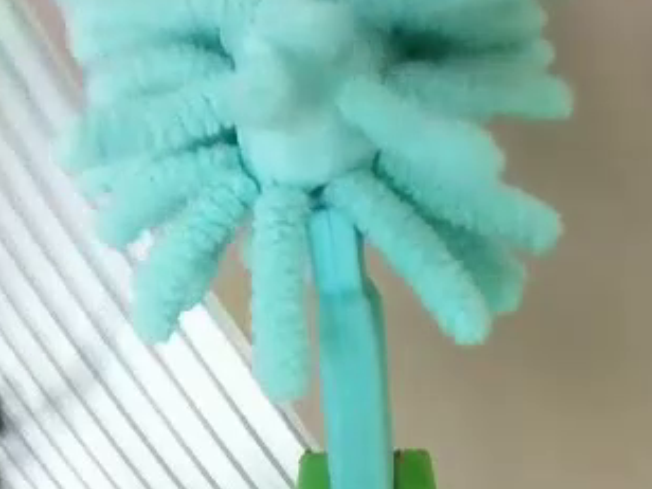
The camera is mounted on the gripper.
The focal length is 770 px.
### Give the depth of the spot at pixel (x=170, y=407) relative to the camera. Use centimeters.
The spot at pixel (x=170, y=407) sits about 53.9 cm away.

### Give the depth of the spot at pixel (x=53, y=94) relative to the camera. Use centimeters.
The spot at pixel (x=53, y=94) sits about 49.0 cm away.

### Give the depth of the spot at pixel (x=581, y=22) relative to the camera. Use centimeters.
The spot at pixel (x=581, y=22) sits about 24.0 cm away.

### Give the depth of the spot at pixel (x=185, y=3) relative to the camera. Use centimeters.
The spot at pixel (x=185, y=3) sits about 9.5 cm away.

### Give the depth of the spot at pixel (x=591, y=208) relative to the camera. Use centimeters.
The spot at pixel (x=591, y=208) sits about 25.8 cm away.

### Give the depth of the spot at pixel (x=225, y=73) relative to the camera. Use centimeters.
The spot at pixel (x=225, y=73) sits about 10.0 cm away.

